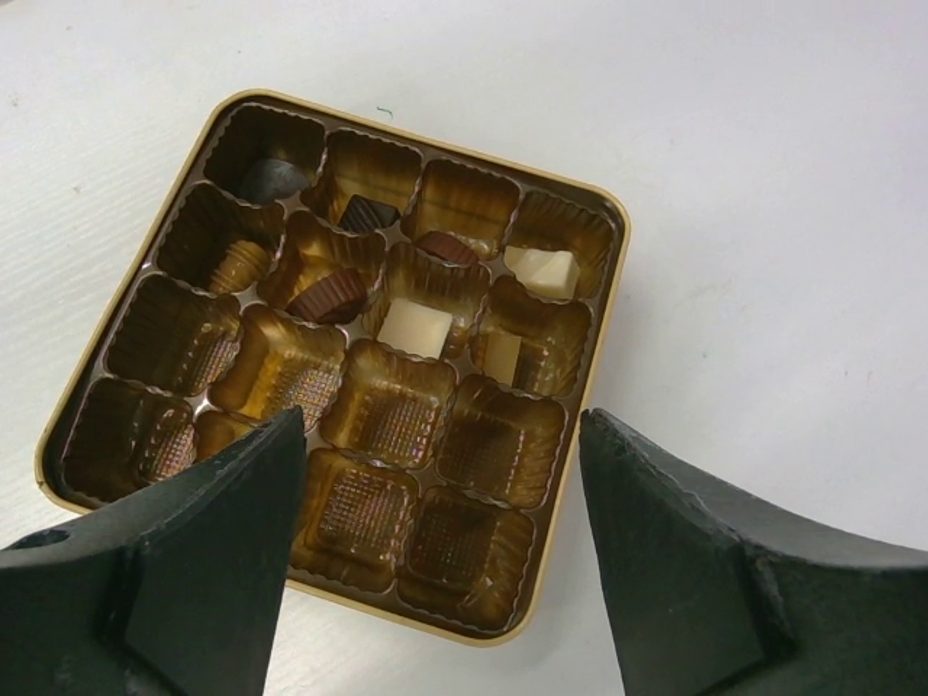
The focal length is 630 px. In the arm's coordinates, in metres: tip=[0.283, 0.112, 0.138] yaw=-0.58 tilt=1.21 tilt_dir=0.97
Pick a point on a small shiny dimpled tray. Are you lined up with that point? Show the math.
Small shiny dimpled tray: pixel (371, 283)
Going straight down, the gripper lands at: (428, 474)
Offset right in the image: about -0.025 m
Offset up in the image: about 0.079 m
Image right, in the arm's axes = (cos(yaw), sin(yaw)) = (cos(-0.58), sin(-0.58)) = (0.836, -0.548)
Image up, in the arm's axes = (-sin(yaw), cos(yaw)) = (0.548, 0.836)
Move = offset right * image right + offset up * image up = -0.025 * (0.836, -0.548) + 0.079 * (0.548, 0.836) = (0.022, 0.080) m
New position = tip + move = (0.283, 0.112) + (0.022, 0.080) = (0.305, 0.192) m
Length of the move = sqrt(0.022^2 + 0.080^2) = 0.083 m
Lined up (within 0.02 m)? 0.083 >= 0.02, so no
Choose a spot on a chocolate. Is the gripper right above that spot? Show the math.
Chocolate: pixel (329, 303)
Going straight down, the gripper lands at: (428, 474)
Offset right in the image: about -0.043 m
Offset up in the image: about 0.069 m
Image right, in the arm's axes = (cos(yaw), sin(yaw)) = (cos(-0.58), sin(-0.58)) = (0.836, -0.548)
Image up, in the arm's axes = (-sin(yaw), cos(yaw)) = (0.548, 0.836)
Move = offset right * image right + offset up * image up = -0.043 * (0.836, -0.548) + 0.069 * (0.548, 0.836) = (0.002, 0.081) m
New position = tip + move = (0.283, 0.112) + (0.002, 0.081) = (0.285, 0.193) m
Length of the move = sqrt(0.002^2 + 0.081^2) = 0.081 m
Lined up (within 0.02 m)? 0.081 >= 0.02, so no
